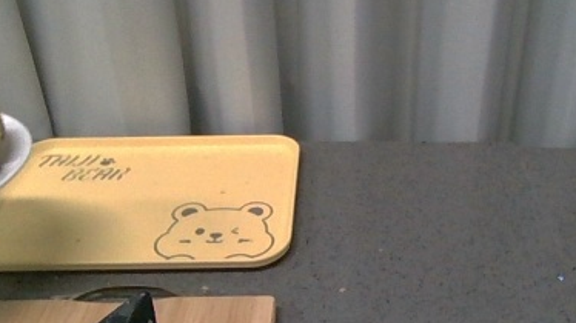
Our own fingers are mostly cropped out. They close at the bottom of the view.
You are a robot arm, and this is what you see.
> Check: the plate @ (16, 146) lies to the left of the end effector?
Yes
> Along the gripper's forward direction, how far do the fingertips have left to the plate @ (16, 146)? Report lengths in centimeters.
Estimated 32.8 cm.
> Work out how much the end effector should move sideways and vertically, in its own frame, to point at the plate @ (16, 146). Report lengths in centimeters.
You'd move 25.5 cm left and 14.4 cm down.
